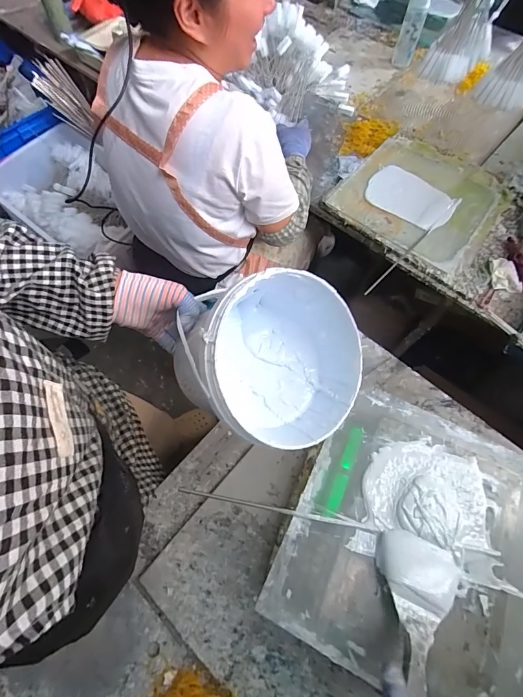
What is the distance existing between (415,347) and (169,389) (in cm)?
90.6

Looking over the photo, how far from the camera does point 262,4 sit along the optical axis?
0.483 metres

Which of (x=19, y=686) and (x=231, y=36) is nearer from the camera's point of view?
(x=231, y=36)

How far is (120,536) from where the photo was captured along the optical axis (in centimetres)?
44.7

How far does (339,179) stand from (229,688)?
1.040 metres

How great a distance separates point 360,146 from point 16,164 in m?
1.224

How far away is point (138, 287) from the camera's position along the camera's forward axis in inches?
16.84

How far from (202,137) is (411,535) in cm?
64.9

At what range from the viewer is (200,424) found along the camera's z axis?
130.2 centimetres

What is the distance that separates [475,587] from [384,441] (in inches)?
7.96

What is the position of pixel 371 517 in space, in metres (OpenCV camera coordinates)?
(0.154, 0.232, 0.525)

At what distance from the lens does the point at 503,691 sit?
1.490 feet

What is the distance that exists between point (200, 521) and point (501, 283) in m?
0.785

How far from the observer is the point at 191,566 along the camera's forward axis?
1.993ft

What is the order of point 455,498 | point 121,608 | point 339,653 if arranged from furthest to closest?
1. point 121,608
2. point 455,498
3. point 339,653

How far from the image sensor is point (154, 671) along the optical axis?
0.563 m

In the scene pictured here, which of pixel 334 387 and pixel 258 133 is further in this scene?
pixel 258 133

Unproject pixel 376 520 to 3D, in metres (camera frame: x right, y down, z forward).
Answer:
(0.159, 0.235, 0.522)

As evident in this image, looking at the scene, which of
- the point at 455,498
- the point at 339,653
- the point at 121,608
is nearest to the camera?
the point at 339,653

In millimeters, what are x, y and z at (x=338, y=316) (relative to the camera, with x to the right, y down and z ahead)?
(99, -44, 470)

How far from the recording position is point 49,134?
124.5 cm

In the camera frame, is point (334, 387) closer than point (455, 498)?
Yes

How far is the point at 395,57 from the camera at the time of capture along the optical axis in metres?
1.074
